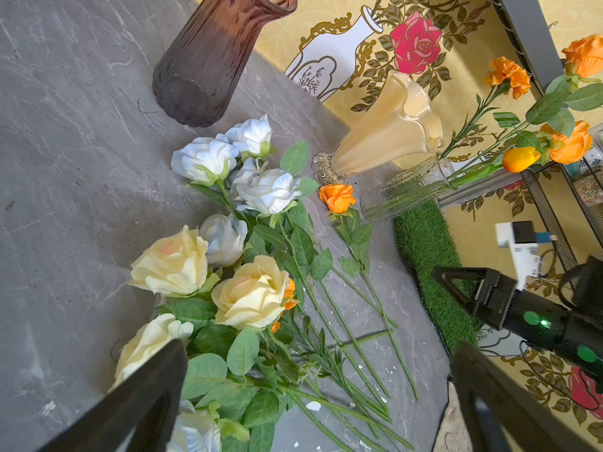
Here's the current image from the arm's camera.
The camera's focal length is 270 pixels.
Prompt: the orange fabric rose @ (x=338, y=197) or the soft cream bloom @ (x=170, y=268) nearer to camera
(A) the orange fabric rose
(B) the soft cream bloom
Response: B

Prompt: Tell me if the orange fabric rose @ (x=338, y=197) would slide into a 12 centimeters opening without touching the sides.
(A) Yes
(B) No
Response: A

